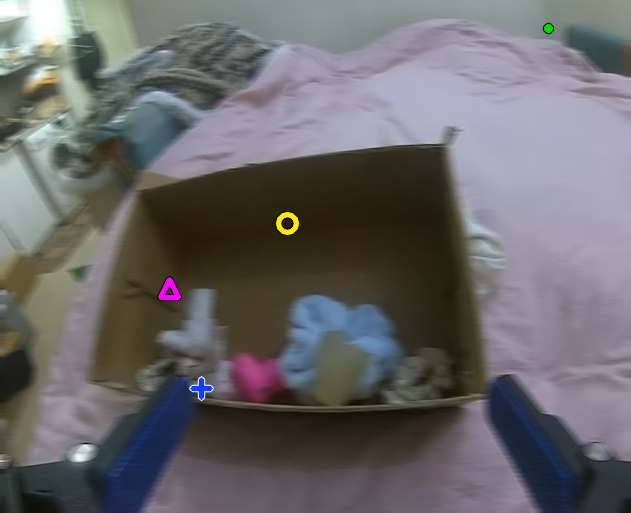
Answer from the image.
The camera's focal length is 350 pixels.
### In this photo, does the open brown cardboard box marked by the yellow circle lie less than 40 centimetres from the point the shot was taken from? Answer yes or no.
Yes.

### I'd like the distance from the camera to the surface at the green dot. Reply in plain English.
The camera's distance to the surface at the green dot comes out to 123.6 centimetres.

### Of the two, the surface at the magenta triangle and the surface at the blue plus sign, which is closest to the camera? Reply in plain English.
Weighing the surface at the magenta triangle against the surface at the blue plus sign for camera distance, the nearer is the surface at the blue plus sign.

